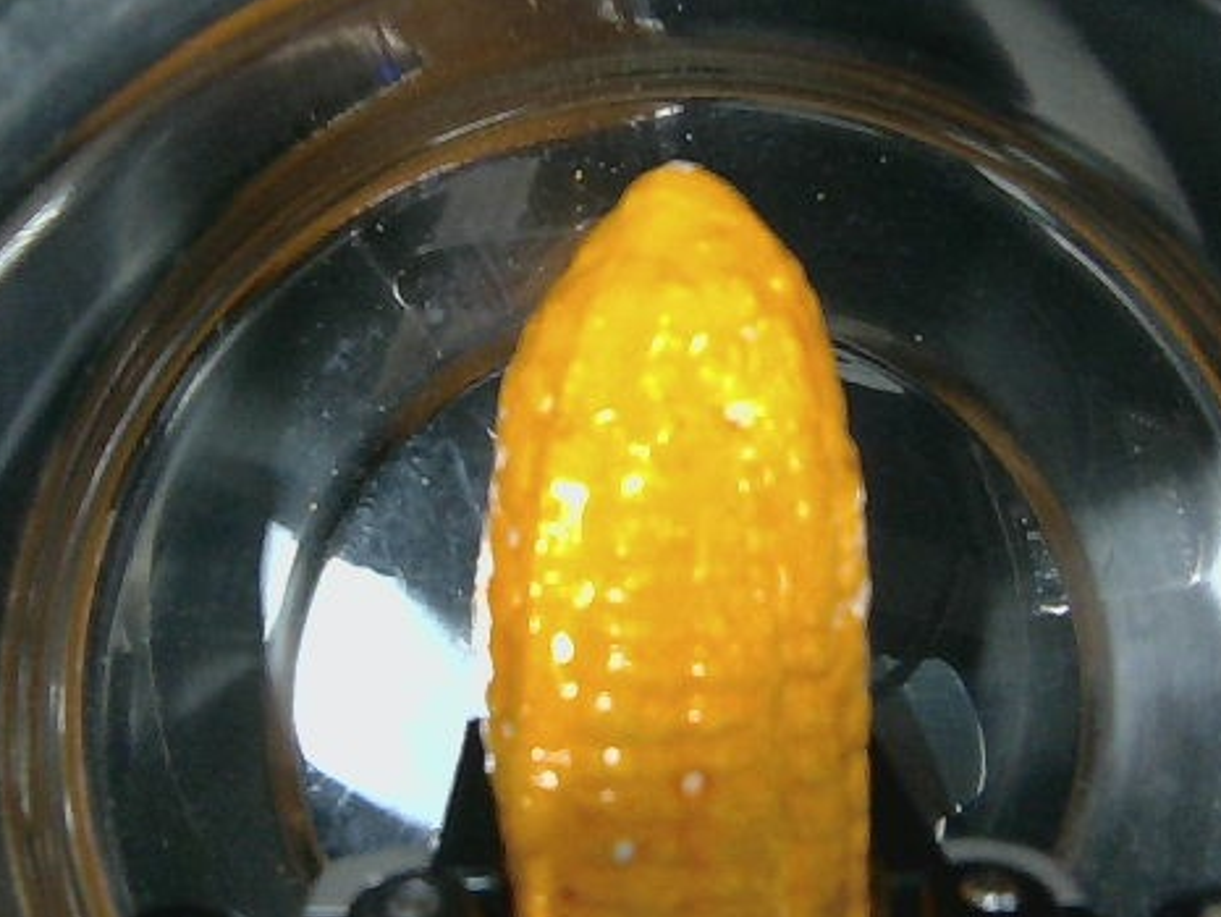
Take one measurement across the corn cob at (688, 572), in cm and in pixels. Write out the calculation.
Real span ≈ 4.3 cm
Edge pixels: (486, 572), (865, 572)
Span in the image = 865 - 486 = 379 px
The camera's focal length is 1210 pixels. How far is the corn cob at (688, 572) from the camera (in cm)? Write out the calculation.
Distance from the camera = focal length * real span / span in the image = 1210 * 4.3 / 379 = 13.7 cm
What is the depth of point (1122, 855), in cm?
20.1
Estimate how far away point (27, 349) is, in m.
0.135
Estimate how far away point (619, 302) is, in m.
0.133
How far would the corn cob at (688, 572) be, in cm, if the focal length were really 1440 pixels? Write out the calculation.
Distance from the camera = focal length * real span / span in the image = 1440 * 4.3 / 379 = 16.3 cm
